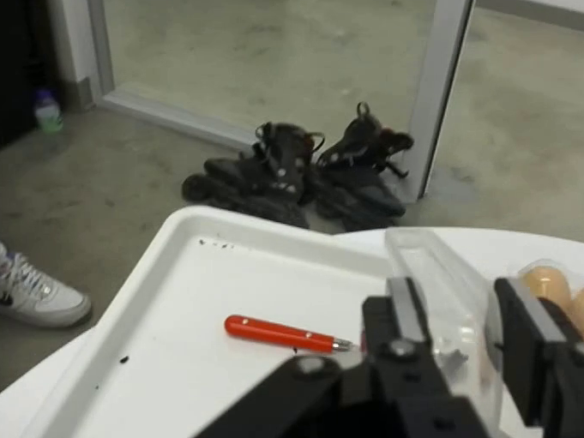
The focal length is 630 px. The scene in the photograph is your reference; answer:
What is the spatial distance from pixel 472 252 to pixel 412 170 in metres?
1.112

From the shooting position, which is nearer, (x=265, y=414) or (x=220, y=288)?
(x=265, y=414)

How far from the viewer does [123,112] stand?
1999 mm

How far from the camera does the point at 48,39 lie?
1892 mm

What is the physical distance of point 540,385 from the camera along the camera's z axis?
0.130 m

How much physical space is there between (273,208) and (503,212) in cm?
67.8

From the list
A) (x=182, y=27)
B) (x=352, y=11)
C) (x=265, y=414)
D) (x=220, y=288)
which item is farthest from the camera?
(x=352, y=11)

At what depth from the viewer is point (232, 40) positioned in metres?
2.308

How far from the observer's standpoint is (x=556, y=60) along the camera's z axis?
2554mm

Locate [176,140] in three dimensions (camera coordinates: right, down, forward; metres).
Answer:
(-0.338, -0.231, 1.900)

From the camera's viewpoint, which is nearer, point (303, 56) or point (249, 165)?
point (249, 165)

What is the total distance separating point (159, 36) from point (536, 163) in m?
1.373

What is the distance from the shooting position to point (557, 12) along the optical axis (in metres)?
2.804

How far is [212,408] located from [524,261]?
31.0 centimetres

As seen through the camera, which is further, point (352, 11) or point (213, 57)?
point (352, 11)

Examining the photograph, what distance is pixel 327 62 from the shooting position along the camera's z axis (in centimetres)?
223.7

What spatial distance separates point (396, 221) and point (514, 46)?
137.9 cm

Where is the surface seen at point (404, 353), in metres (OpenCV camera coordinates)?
(0.023, 0.027, 0.124)

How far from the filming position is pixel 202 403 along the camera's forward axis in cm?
43.8

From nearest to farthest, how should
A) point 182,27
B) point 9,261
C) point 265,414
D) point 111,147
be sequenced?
point 265,414 < point 9,261 < point 111,147 < point 182,27

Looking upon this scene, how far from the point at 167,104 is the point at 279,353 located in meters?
1.604

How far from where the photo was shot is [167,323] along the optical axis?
0.489 m

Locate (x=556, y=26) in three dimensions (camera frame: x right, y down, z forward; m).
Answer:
(1.202, -0.877, 2.833)
